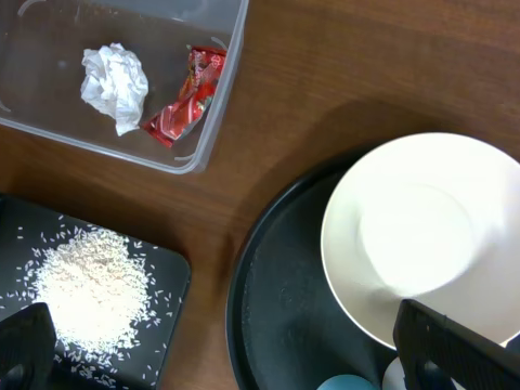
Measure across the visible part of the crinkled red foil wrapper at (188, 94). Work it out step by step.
Real span ≈ 11.4 cm
Endpoints: (159, 140), (218, 49)
Apparent span = √((218 - 159)² + (140 - 49)²) = 108 px
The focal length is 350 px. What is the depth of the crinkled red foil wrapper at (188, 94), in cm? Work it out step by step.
Depth = focal length · real span / apparent span = 350 · 11.4 / 108 = 36.9 cm
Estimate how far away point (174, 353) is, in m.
0.386
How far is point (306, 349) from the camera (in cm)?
36.9
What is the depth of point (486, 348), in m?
0.066
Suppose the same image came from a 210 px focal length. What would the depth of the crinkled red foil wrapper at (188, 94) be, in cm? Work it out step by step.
Depth = focal length · real span / apparent span = 210 · 11.4 / 108 = 22.2 cm
